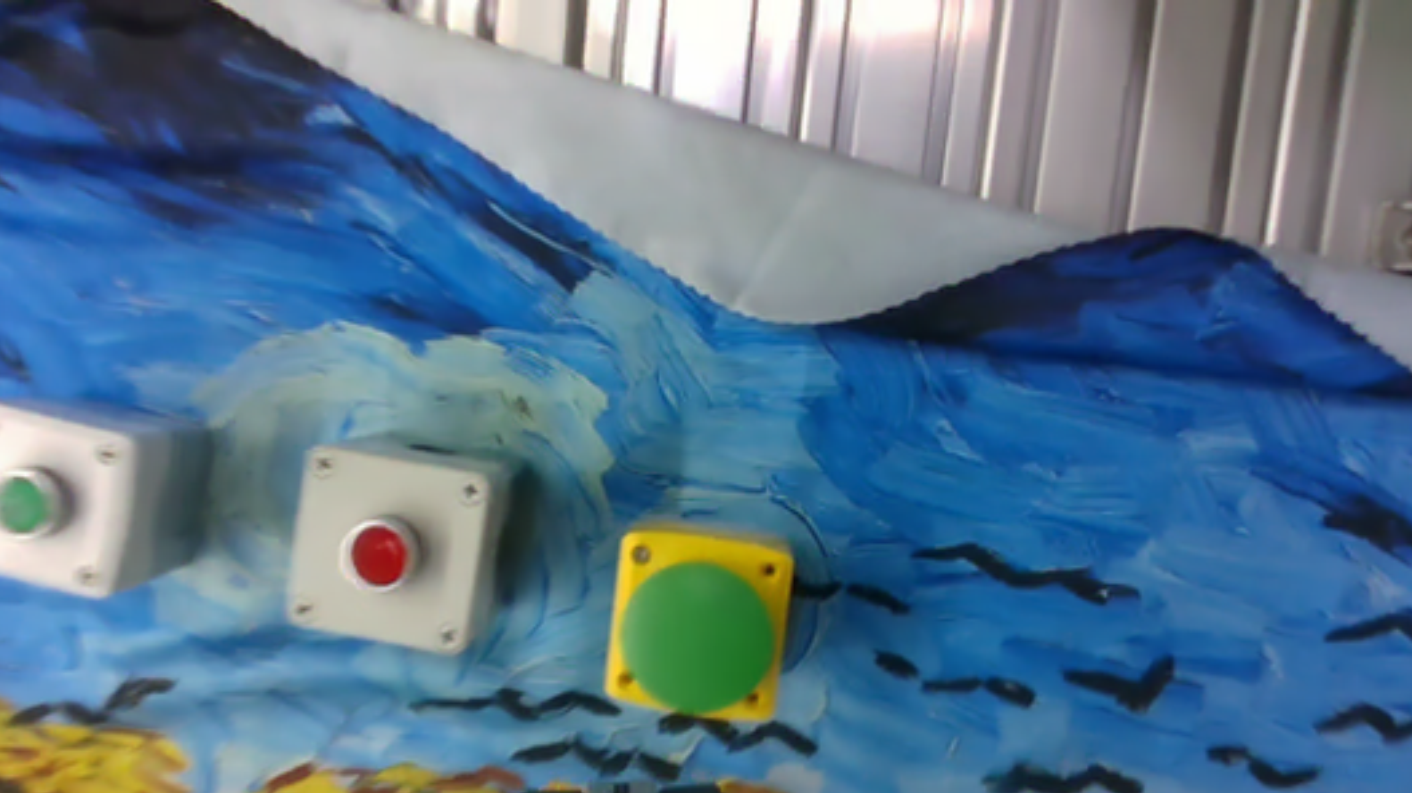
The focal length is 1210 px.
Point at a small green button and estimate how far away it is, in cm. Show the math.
Pixel: (697, 620)
Opposite edges: (622, 638), (772, 638)
Apparent span = 772 - 622 = 150 px
True span ~ 5.8 cm
Distance from the camera = focal length * true span / apparent span = 1210 * 5.8 / 150 = 46.8 cm
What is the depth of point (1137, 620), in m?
0.530
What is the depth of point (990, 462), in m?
0.527
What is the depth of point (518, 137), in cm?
52.3
